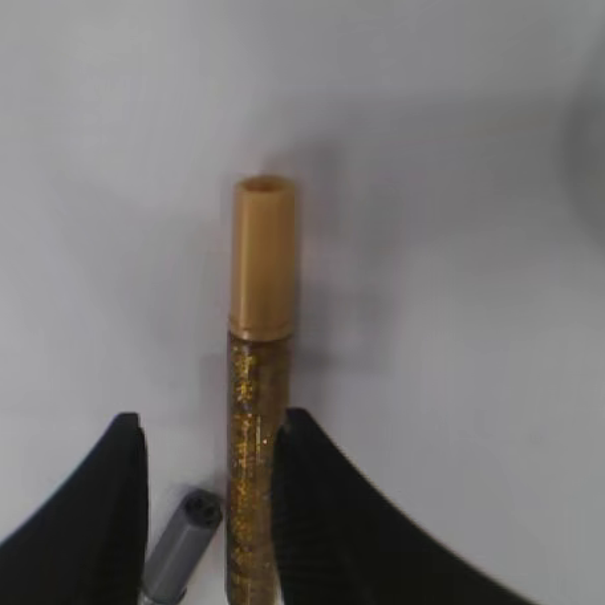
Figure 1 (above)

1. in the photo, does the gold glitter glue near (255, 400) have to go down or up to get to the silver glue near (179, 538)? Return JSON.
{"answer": "down"}
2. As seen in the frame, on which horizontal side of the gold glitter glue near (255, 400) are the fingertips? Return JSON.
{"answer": "left"}
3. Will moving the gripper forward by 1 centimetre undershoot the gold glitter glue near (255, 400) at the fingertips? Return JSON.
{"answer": true}
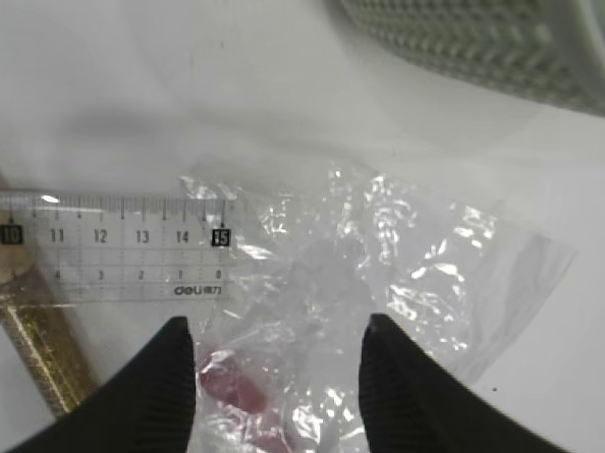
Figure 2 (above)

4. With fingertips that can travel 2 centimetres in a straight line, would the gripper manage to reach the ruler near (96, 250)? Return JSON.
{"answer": false}
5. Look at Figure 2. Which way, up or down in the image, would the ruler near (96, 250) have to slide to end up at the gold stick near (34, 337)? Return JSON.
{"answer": "down"}
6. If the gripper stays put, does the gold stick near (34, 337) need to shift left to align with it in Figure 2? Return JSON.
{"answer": false}
